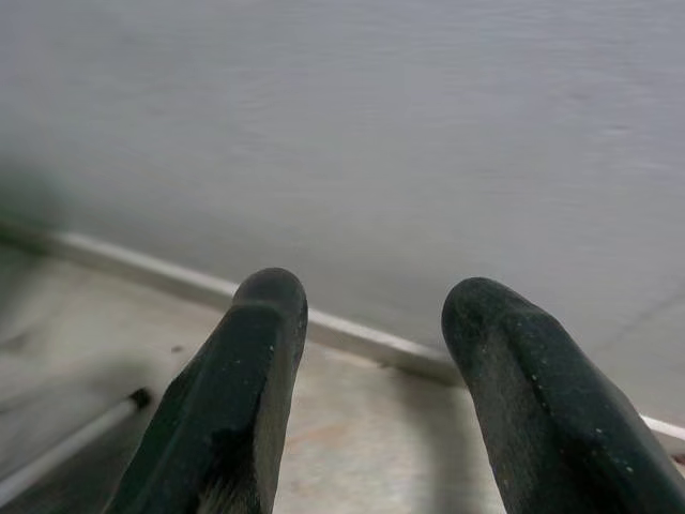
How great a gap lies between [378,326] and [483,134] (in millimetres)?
402

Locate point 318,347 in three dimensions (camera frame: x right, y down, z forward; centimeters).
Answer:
(-5.1, 15.9, 75.8)

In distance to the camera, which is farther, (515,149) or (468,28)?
(515,149)

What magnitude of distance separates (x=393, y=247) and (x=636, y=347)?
0.313 meters

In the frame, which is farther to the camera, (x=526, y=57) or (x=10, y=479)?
(x=10, y=479)

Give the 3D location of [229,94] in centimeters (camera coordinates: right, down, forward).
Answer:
(-10.0, -13.6, 36.8)

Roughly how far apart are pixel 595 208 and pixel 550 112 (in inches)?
4.13

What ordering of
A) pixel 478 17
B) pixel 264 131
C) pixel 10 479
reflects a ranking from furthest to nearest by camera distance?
pixel 10 479, pixel 264 131, pixel 478 17

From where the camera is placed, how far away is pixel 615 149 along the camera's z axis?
0.313 metres

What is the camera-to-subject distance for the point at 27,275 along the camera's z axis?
0.834 metres

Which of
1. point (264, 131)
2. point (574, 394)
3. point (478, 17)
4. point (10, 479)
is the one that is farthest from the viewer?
point (10, 479)

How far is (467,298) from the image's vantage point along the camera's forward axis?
9.3cm

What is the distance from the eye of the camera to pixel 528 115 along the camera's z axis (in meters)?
0.308

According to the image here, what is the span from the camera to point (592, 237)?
38.7 centimetres

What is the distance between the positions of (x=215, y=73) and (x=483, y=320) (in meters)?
0.340

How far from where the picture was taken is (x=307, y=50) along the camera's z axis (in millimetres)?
313

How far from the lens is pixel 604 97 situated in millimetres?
284

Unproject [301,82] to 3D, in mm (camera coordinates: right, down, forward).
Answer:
(-36, -134, 337)

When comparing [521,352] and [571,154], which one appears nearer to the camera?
[521,352]

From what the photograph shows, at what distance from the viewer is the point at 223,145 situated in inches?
16.58

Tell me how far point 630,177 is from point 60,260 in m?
0.936

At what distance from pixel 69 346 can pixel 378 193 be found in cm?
69.0

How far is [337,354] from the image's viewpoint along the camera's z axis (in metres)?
0.755
